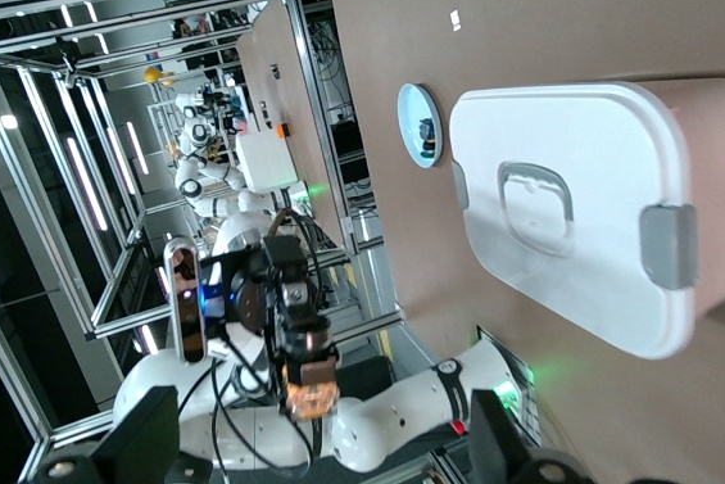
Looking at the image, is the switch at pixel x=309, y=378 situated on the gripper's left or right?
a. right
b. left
b
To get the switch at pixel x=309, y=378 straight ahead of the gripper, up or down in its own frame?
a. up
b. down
b
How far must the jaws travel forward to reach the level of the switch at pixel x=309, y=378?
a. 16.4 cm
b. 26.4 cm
a
